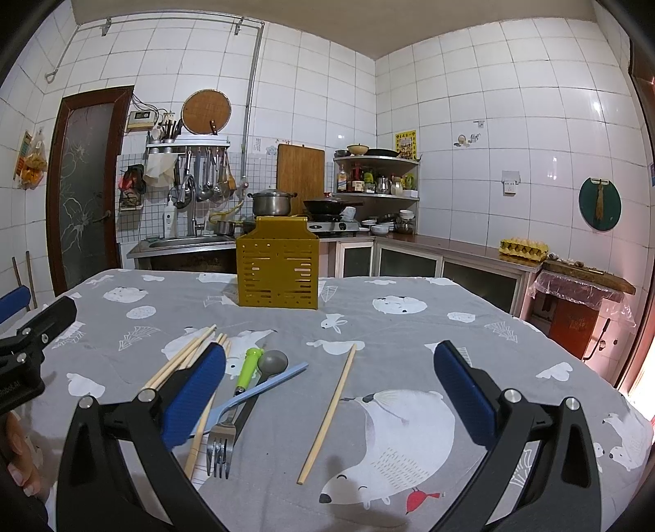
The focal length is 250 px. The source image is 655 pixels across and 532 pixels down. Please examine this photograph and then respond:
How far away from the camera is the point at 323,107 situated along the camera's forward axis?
1911 mm

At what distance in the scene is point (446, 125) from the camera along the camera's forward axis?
1.665 m

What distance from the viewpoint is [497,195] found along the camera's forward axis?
4.759 ft

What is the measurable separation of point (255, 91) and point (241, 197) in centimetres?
87.7

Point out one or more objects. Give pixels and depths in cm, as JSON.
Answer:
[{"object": "egg tray", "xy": [523, 248], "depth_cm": 112.9}, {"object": "light blue spoon", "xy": [262, 389], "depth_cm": 22.9}, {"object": "yellow slotted utensil holder", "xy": [278, 266], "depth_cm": 44.9}, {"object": "grey spoon", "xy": [272, 362], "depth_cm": 27.2}, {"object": "grey cloth", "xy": [409, 327], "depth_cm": 39.3}, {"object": "green-handled fork", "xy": [231, 409], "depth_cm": 20.1}]

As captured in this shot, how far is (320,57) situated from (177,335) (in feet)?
8.305

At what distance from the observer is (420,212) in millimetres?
2039

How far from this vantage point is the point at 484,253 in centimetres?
119.7

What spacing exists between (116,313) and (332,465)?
453mm

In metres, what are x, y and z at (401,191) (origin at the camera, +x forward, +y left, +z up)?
(1.974, -0.611, 0.645)

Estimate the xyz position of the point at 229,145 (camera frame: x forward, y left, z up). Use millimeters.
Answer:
(1482, 672, 838)

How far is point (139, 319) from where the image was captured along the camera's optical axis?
0.346m

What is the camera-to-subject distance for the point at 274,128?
172.2cm

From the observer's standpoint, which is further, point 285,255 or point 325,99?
point 325,99

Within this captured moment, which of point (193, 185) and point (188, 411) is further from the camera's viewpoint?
point (193, 185)

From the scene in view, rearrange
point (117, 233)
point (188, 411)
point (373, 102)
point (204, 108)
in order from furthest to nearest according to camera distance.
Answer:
point (373, 102)
point (204, 108)
point (117, 233)
point (188, 411)

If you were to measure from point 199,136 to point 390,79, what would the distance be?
76.42 inches

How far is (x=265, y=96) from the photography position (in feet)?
5.262
